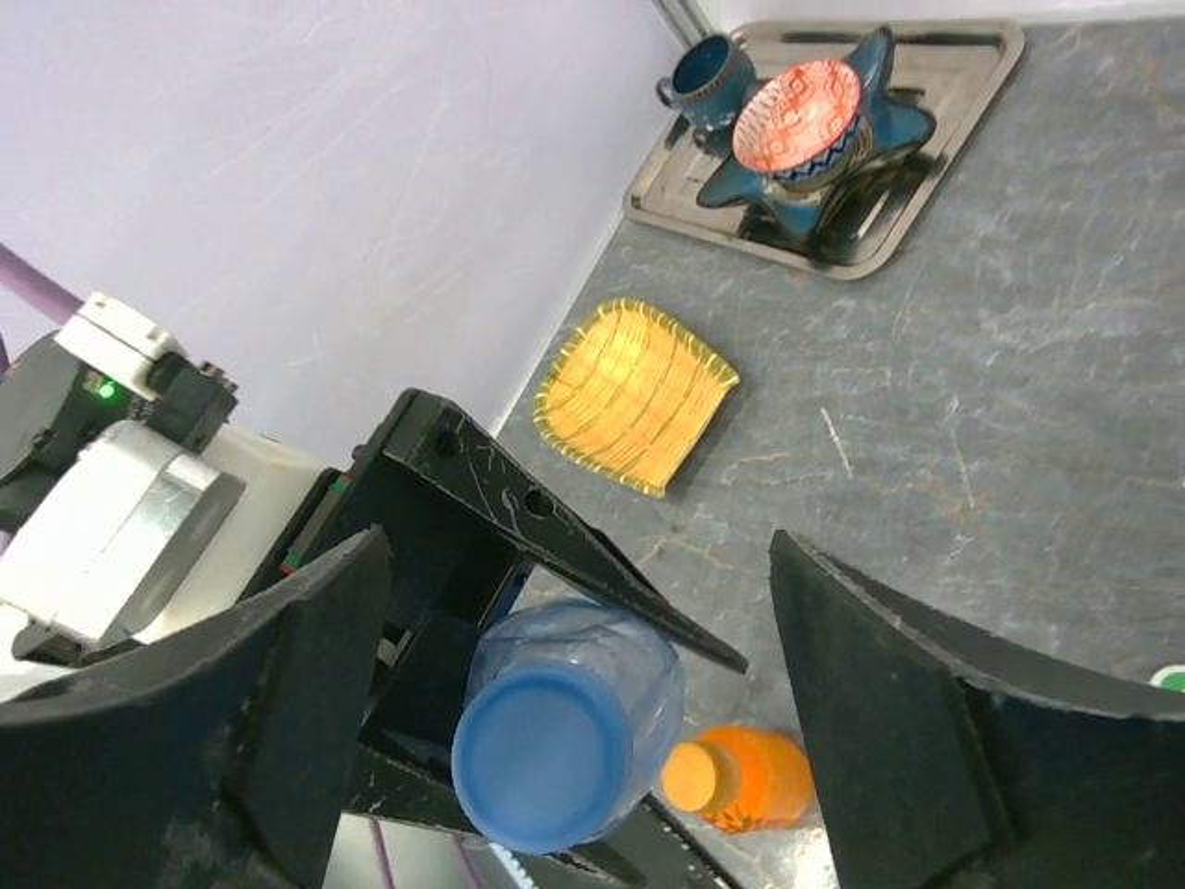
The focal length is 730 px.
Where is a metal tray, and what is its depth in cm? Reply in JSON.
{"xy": [952, 65], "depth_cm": 62.9}
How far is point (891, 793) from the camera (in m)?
0.091
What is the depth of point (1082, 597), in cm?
43.5
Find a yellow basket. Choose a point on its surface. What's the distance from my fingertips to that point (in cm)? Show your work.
Where the fingertips would meet: at (579, 547), depth ≈ 14.9 cm
Yellow basket: at (626, 399), depth ≈ 71.7 cm
Forward = object depth − fingertip depth = 71.7 − 14.9 = 56.8 cm
Right of the fingertips ≈ 3.9 cm
Down from the fingertips ≈ -6.7 cm
Distance = √(forward² + right² + down²) = √(56.8² + 3.9² + (-6.7)²) = 57.3 cm
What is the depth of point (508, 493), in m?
0.207
